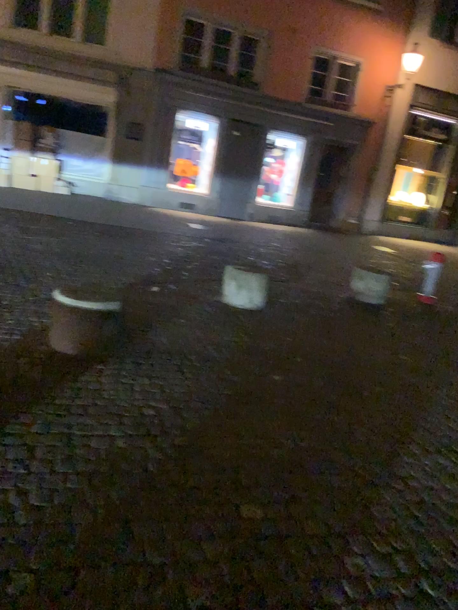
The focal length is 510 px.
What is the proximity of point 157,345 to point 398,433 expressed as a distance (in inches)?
70.5

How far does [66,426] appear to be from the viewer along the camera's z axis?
98.3 inches

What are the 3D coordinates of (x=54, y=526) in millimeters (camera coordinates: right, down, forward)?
(-628, 828, 1831)

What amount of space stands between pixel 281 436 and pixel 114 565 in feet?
4.11

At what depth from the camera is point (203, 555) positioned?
1.80 meters

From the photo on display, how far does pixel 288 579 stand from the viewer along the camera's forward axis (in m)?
1.77

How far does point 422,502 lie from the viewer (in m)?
2.34

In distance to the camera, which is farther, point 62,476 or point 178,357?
point 178,357

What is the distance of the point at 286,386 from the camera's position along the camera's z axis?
3461 mm

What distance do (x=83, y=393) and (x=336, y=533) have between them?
5.15ft

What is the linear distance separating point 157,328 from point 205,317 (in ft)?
2.15

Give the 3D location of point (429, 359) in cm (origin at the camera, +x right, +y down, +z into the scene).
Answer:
(183, 56, 460)

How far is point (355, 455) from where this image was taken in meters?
2.68

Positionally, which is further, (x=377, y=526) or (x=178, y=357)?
(x=178, y=357)

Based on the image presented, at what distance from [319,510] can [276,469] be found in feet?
1.05

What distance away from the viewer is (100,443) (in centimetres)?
240

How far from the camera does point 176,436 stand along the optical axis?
2.57 meters

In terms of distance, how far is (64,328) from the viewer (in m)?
3.35

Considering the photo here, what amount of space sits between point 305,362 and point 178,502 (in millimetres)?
2120

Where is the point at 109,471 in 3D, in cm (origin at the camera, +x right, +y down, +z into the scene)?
(-51, 75, 219)
